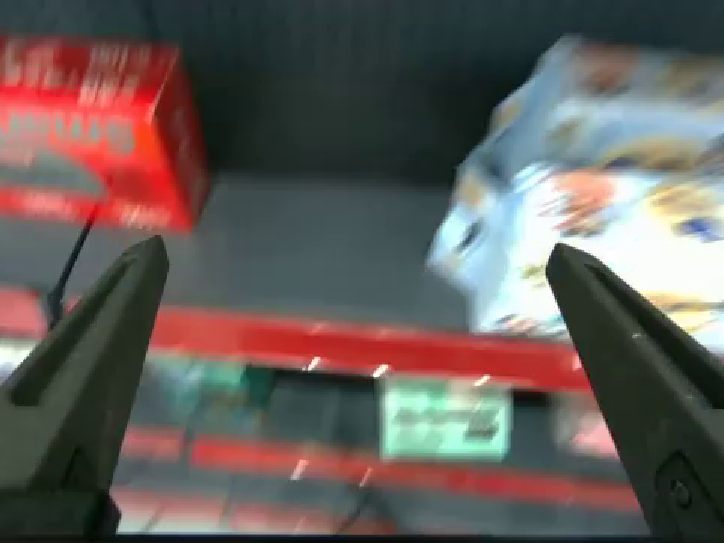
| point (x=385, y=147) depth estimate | 458mm |
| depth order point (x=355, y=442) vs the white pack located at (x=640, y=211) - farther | point (x=355, y=442) |
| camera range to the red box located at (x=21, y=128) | 310mm |
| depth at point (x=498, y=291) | 328mm |
